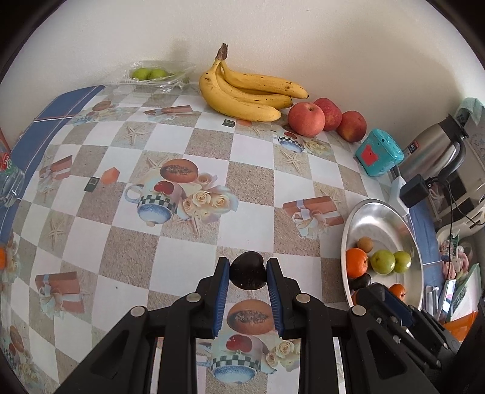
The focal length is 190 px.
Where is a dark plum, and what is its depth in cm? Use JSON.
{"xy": [246, 269], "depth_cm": 11.9}
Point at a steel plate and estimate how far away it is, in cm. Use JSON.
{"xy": [391, 212], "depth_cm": 26.2}
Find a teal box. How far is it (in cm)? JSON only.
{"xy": [379, 155], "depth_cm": 29.4}
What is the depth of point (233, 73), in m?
0.286
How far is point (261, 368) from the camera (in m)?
0.148
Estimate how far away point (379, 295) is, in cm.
12.7
